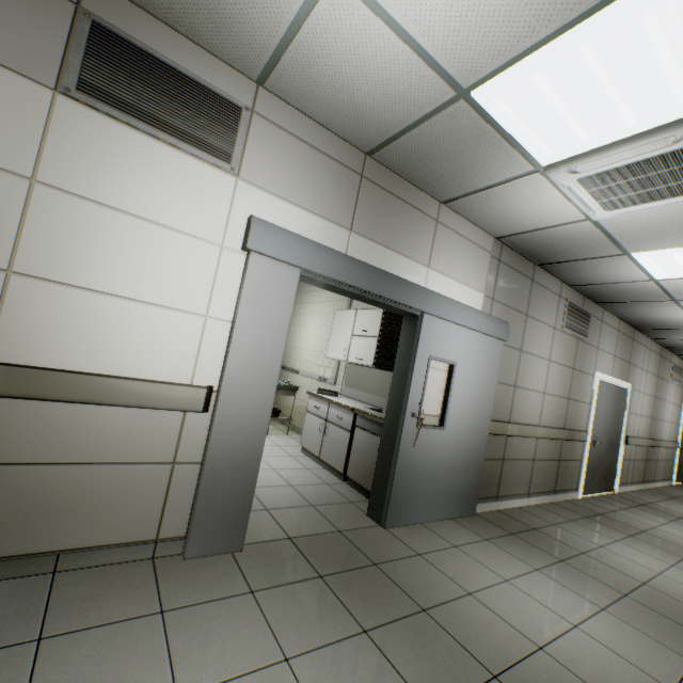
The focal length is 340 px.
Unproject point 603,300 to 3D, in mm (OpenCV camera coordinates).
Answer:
(4247, -666, 5535)

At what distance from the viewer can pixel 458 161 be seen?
9.24 ft

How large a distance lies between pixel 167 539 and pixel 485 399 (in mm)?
3426

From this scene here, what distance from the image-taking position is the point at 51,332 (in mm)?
1886

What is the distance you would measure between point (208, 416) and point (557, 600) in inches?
118

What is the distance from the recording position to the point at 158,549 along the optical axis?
2.23m

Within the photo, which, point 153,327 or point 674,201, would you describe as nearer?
point 153,327

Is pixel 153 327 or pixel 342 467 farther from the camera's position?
pixel 342 467

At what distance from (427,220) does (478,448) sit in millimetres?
2665

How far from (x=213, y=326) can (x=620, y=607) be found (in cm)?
384

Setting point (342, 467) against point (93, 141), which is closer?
point (93, 141)

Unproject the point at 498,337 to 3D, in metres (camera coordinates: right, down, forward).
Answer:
(1.87, -0.04, 4.05)

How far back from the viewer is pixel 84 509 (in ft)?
6.61

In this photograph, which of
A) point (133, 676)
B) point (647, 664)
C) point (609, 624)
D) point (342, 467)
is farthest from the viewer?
point (342, 467)

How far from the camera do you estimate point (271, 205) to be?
2541mm

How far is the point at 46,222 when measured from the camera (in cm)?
185

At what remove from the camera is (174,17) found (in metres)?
2.02

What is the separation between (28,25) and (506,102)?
2.69 metres

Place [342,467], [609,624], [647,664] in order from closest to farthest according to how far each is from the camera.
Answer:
[647,664], [609,624], [342,467]

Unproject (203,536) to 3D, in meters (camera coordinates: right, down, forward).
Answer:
(-0.94, 1.32, 2.32)

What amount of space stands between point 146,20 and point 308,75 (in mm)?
988

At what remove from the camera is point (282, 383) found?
6363 millimetres

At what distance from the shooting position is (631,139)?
88.2 inches
